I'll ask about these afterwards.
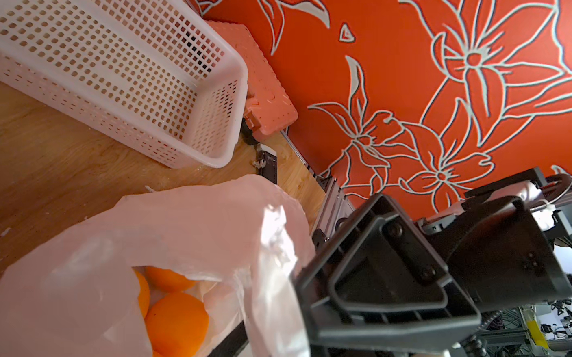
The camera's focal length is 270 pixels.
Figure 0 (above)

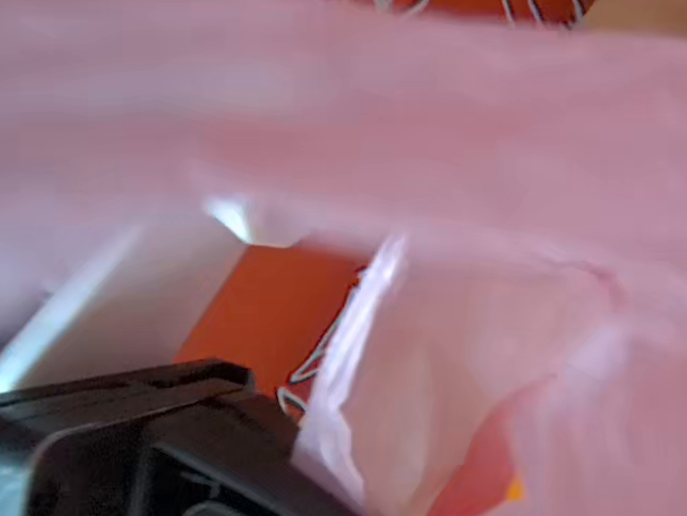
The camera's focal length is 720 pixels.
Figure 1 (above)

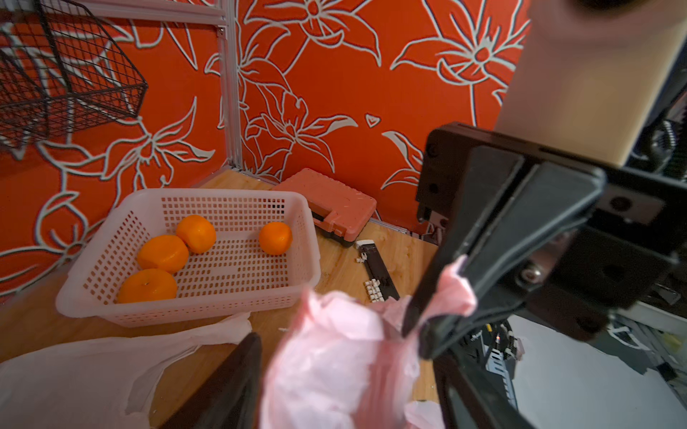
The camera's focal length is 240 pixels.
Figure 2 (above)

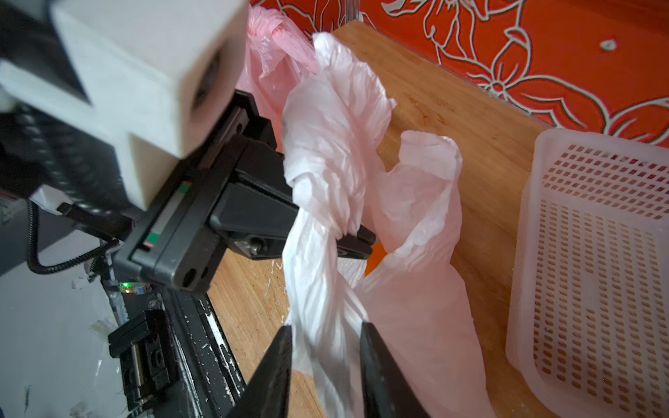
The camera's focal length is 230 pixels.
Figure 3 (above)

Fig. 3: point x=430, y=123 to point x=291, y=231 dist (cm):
51.7
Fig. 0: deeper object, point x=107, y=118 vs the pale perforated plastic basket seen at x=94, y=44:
pale perforated plastic basket seen at x=94, y=44
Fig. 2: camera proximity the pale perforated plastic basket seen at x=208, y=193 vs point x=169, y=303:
point x=169, y=303
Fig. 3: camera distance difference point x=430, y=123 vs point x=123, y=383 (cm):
18.9
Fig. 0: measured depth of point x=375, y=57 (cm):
64.1
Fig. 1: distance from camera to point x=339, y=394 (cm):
16.6
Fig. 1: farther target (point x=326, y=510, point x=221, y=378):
point x=221, y=378
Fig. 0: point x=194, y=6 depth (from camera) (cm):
74.9
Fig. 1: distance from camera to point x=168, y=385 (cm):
18.1
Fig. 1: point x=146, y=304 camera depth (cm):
17.7
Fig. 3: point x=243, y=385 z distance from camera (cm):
33.0
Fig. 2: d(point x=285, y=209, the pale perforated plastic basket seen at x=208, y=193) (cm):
17.0
